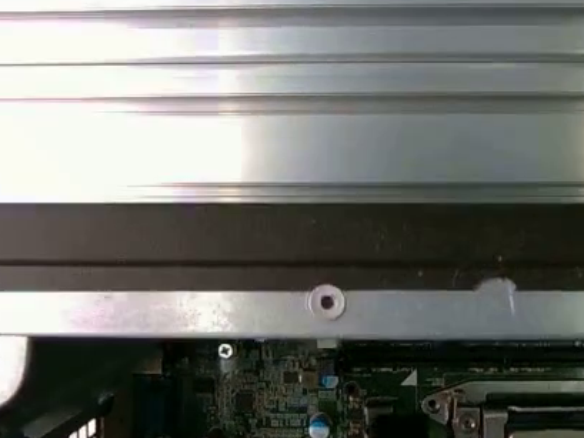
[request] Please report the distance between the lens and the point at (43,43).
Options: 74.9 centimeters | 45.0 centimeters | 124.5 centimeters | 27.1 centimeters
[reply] 27.1 centimeters
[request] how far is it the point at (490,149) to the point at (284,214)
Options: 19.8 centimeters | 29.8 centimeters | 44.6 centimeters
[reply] 19.8 centimeters
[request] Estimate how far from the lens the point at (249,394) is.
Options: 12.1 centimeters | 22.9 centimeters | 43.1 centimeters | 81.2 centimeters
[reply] 22.9 centimeters
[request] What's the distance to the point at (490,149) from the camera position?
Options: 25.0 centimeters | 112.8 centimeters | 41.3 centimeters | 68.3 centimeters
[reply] 25.0 centimeters
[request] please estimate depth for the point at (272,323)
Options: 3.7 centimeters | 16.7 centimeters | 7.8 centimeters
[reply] 7.8 centimeters
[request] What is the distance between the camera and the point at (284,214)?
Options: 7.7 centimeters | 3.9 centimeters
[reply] 7.7 centimeters
